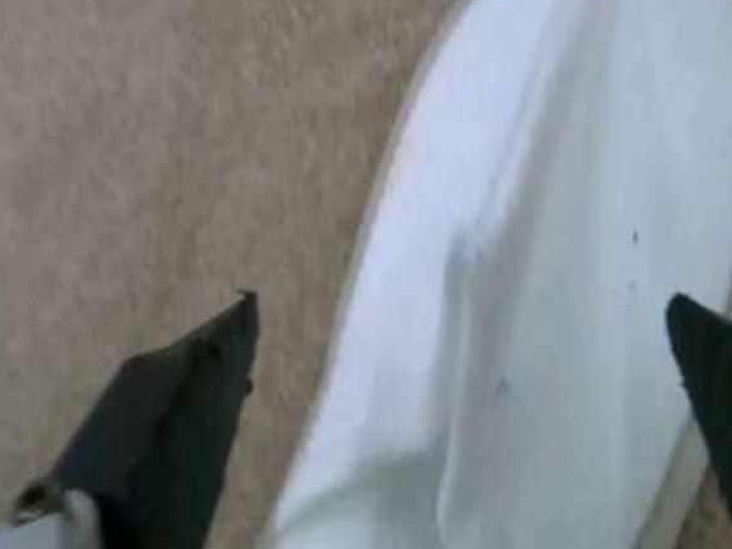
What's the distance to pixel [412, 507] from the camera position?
About 16.5 centimeters
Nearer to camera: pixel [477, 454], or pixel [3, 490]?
Pixel [477, 454]
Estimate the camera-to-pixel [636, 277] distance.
About 15.9 centimeters
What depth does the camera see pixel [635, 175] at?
About 16.9 centimeters
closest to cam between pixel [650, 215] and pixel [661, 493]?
Pixel [661, 493]
